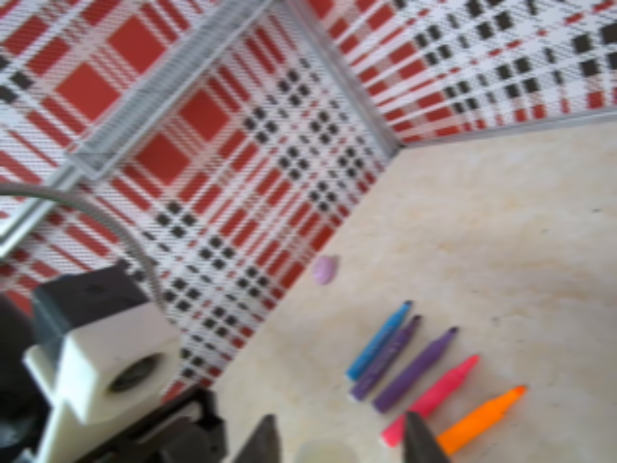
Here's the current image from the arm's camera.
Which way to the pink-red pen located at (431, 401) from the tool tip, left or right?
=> right
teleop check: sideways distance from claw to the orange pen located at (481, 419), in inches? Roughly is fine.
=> 5 in right
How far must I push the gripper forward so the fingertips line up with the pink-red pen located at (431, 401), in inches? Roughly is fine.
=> 6 in
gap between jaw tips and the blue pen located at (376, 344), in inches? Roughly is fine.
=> 12 in
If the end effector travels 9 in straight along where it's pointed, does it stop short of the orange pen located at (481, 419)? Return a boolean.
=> false
